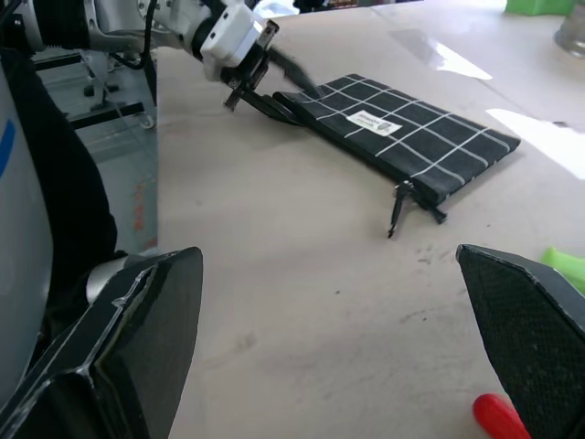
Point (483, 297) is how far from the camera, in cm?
About 8.7 cm from the camera.
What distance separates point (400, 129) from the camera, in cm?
Around 32.9 cm.
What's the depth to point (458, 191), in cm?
27.9 cm or so.
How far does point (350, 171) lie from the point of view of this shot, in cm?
About 30.3 cm.
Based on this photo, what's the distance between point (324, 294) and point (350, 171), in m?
0.126 m or so.
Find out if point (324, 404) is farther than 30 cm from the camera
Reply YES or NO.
NO
